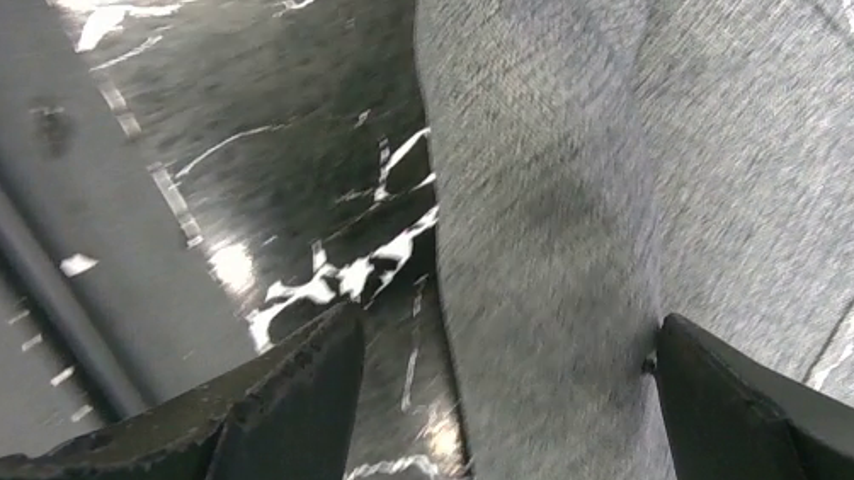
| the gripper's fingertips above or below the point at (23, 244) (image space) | below |
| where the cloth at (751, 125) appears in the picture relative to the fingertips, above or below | above |
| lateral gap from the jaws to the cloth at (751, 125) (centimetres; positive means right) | 7.2 |
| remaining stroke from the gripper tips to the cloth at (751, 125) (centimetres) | 7.0 |
